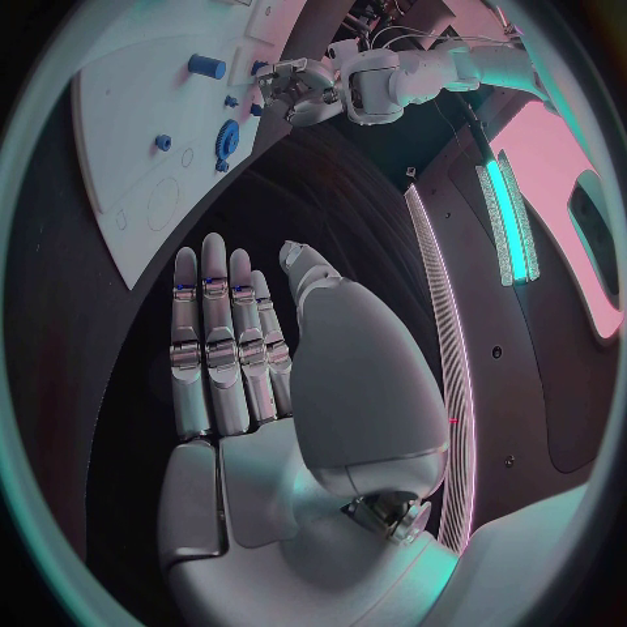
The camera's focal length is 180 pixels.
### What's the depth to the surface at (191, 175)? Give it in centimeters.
20.9 cm

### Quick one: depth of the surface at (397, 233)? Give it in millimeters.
1445 mm

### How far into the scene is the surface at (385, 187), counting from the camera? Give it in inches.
71.4 in

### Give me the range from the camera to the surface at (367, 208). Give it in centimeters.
123.7 cm

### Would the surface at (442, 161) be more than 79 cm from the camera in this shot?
yes

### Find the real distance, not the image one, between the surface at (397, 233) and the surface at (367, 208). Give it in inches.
16.7 in

